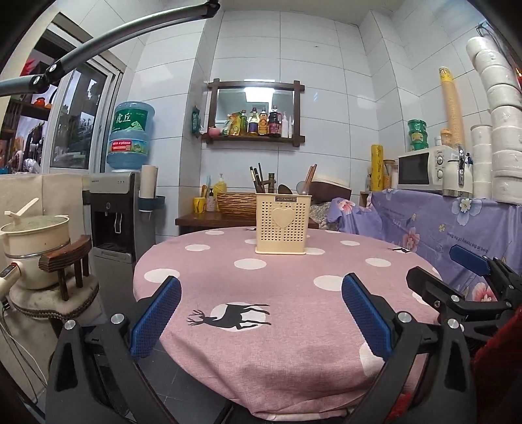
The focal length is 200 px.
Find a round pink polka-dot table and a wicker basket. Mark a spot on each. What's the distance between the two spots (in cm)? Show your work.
Round pink polka-dot table: at (280, 303), depth ≈ 27.5 cm
Wicker basket: at (235, 201), depth ≈ 108.0 cm
Gap across the image ≈ 27.9 cm
Depth gap = 108.0 - 27.5 = 80.5 cm
Distance = sqrt(gap across the image^2 + depth gap^2) = sqrt(27.9^2 + 80.5^2) = 85.2 cm
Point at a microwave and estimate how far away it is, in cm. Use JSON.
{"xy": [421, 170], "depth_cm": 86.0}
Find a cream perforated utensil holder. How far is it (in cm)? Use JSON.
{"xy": [283, 223], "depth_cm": 50.1}
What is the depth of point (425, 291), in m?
0.09
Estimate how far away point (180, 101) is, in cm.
101.3
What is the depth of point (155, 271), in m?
0.35
